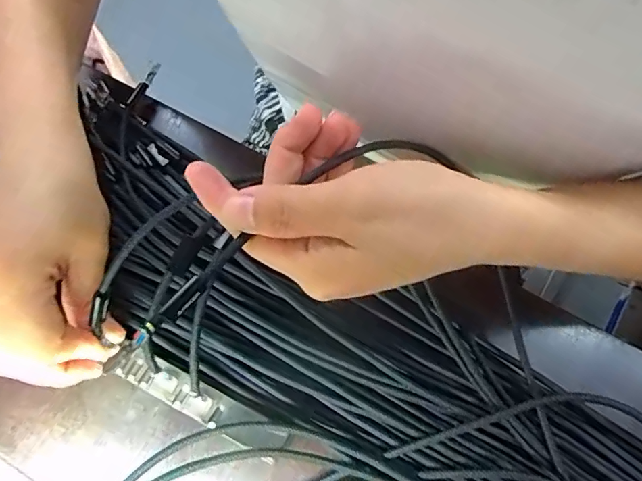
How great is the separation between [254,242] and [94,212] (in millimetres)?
105

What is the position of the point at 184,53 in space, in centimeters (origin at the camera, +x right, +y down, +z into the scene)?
(-19.2, -26.3, 64.7)

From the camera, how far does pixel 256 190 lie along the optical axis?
0.605ft

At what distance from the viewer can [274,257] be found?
187 millimetres

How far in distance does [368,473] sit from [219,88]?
0.60m

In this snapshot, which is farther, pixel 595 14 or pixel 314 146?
pixel 314 146

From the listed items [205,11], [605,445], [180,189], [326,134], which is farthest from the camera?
[205,11]

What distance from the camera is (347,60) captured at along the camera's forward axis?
219 mm

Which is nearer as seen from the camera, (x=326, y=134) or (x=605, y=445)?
(x=326, y=134)

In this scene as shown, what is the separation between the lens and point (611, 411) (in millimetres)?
233

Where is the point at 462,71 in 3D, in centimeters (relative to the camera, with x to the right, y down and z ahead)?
(6.4, -7.6, 20.8)

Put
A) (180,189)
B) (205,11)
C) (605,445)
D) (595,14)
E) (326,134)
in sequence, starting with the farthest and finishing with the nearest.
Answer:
(205,11), (180,189), (605,445), (326,134), (595,14)

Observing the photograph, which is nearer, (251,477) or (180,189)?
(251,477)

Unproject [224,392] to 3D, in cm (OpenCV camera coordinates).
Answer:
(-5.2, 8.2, 24.9)

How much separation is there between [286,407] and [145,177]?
0.560 ft

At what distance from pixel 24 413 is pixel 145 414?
67mm

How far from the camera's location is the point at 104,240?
0.800 ft

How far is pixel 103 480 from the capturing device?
0.818 feet

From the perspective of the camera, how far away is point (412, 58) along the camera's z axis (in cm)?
21.0

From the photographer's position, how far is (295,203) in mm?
174

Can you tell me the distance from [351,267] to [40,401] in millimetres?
206

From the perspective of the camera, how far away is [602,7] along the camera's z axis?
0.510 ft

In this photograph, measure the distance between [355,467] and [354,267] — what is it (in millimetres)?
129
